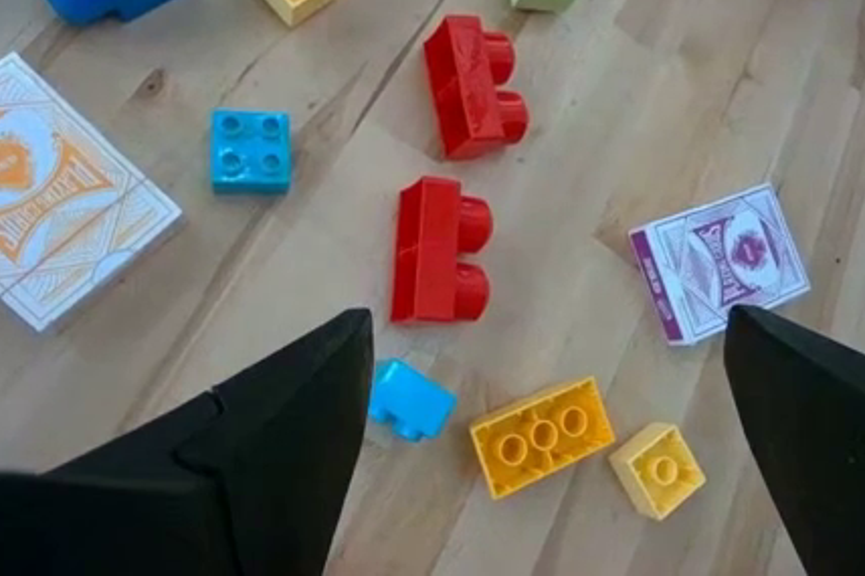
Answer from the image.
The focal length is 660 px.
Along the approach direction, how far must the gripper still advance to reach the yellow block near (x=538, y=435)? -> The yellow block near (x=538, y=435): 15.2 centimetres.
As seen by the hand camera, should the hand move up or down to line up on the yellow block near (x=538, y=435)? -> Down in the wrist-cam view.
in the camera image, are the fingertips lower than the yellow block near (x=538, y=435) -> No.
